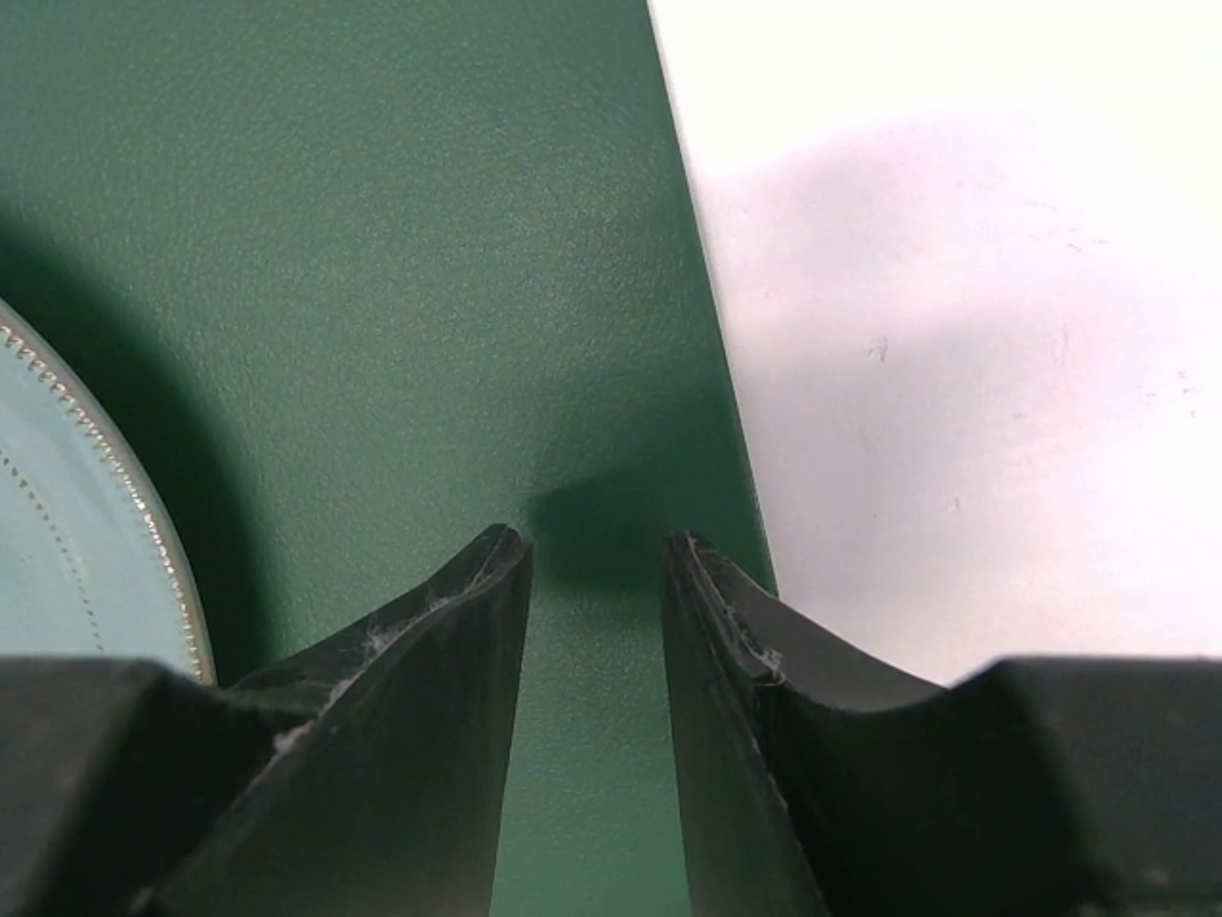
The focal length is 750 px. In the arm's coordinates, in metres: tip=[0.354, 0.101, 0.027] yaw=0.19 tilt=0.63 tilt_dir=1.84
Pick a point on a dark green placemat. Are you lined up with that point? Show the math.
Dark green placemat: at (363, 253)
Spot straight below the gripper: (599, 518)
Offset right in the picture ~ -0.049 m
Offset up in the picture ~ 0.056 m
Picture right, in the arm's axes = (cos(yaw), sin(yaw)) = (cos(0.19), sin(0.19)) = (0.982, 0.189)
Picture up, in the arm's axes = (-sin(yaw), cos(yaw)) = (-0.189, 0.982)
Move = offset right * picture right + offset up * picture up = -0.049 * (0.982, 0.189) + 0.056 * (-0.189, 0.982) = (-0.059, 0.046) m
New position = tip + move = (0.354, 0.101) + (-0.059, 0.046) = (0.295, 0.147) m
Length of the move = sqrt((-0.059)**2 + 0.046**2) = 0.075 m
Lined up (within 0.02 m)? 0.075 >= 0.02, so no
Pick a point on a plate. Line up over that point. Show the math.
Plate: at (96, 574)
Spot straight below the gripper: (599, 518)
Offset right in the picture ~ -0.110 m
Offset up in the picture ~ -0.012 m
Picture right, in the arm's axes = (cos(yaw), sin(yaw)) = (cos(0.19), sin(0.19)) = (0.982, 0.189)
Picture up, in the arm's axes = (-sin(yaw), cos(yaw)) = (-0.189, 0.982)
Move = offset right * picture right + offset up * picture up = -0.110 * (0.982, 0.189) + (-0.012) * (-0.189, 0.982) = (-0.106, -0.033) m
New position = tip + move = (0.354, 0.101) + (-0.106, -0.033) = (0.248, 0.068) m
Length of the move = sqrt((-0.106)**2 + (-0.033)**2) = 0.111 m
Lined up to begin with (within 0.02 m)? 0.111 >= 0.02, so no
